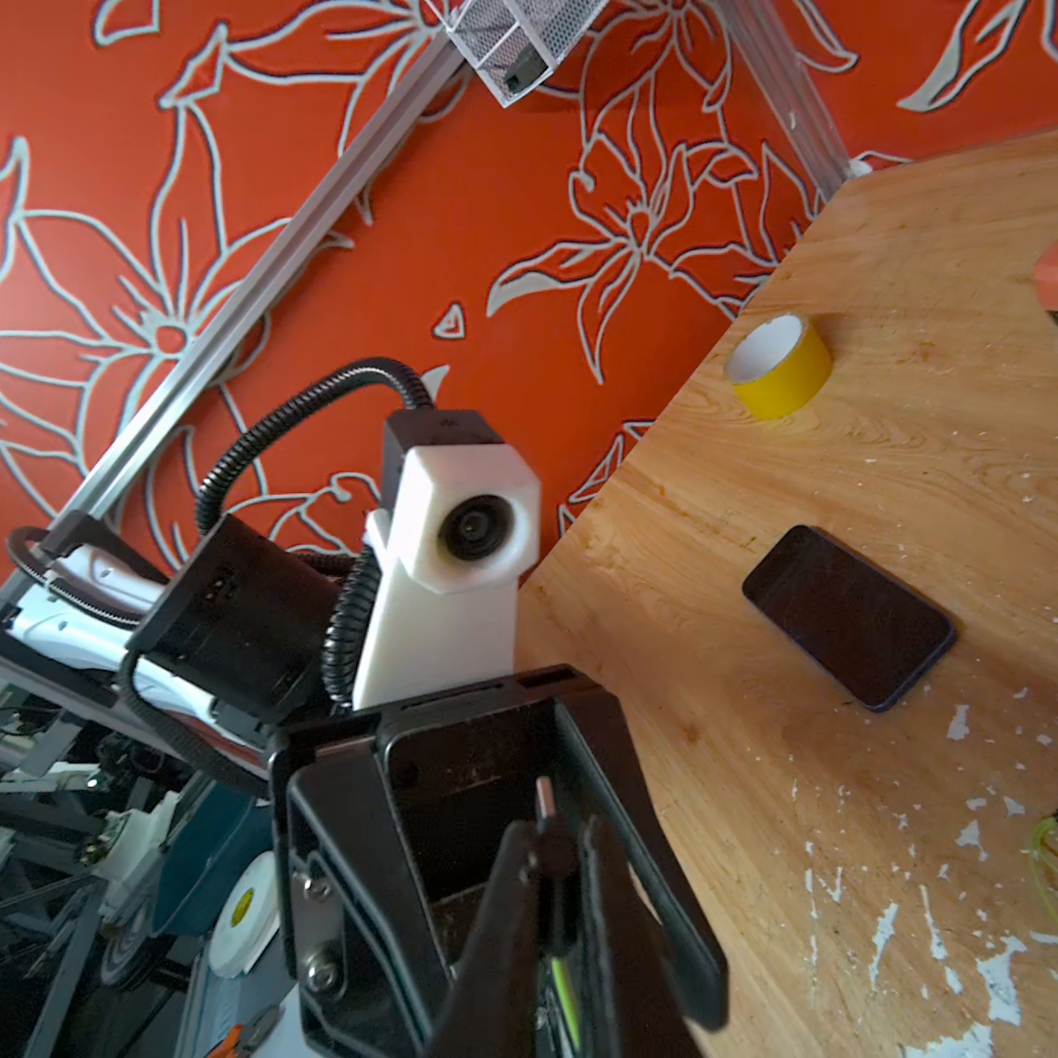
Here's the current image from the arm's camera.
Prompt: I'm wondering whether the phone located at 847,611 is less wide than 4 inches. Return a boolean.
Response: true

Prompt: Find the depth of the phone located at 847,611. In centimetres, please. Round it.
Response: Maybe 41 centimetres.

